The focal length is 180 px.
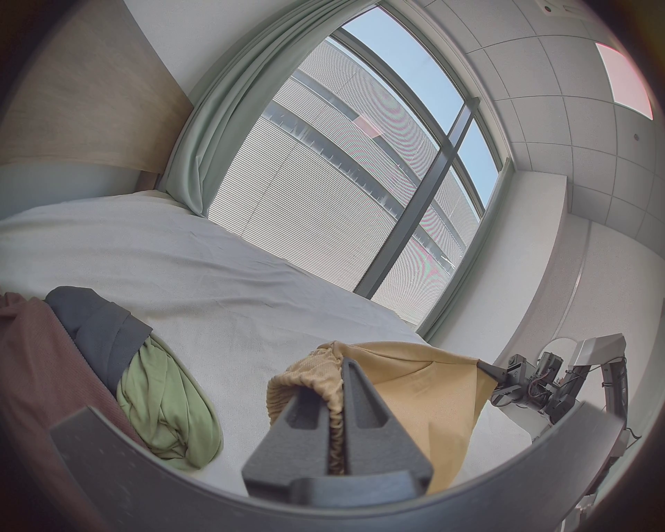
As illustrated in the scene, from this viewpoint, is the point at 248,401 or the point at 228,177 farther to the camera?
the point at 228,177

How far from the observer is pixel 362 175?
119.9 centimetres

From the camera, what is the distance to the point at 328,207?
1.184 m

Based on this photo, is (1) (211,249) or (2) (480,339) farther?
(2) (480,339)

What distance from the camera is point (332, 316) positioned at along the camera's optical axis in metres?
0.680

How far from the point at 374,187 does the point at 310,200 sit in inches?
20.47

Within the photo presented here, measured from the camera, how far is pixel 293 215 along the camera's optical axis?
1.104 m

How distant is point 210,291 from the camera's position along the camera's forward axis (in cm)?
35.8

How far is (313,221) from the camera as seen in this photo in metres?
1.180

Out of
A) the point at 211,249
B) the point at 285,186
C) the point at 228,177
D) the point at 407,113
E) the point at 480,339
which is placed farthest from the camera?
the point at 480,339

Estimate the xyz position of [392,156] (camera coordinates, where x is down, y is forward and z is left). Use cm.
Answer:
(-86.4, 123.7, -47.5)

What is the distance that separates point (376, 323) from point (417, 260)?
91.9cm

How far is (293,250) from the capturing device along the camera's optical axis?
1.192 m

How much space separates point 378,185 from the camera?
1.284 m

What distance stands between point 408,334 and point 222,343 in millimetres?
1152

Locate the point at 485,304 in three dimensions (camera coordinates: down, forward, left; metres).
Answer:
(0.405, 1.533, -1.632)

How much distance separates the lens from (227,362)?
23.8 centimetres

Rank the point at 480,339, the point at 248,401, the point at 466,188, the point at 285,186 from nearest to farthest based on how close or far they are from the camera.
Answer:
the point at 248,401 < the point at 285,186 < the point at 480,339 < the point at 466,188

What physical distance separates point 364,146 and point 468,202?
1.424 metres

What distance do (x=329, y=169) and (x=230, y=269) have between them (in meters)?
0.914

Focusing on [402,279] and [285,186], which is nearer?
[285,186]

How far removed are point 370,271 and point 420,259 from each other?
20.65 inches

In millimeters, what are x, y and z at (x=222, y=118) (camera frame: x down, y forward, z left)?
(-714, 624, 528)
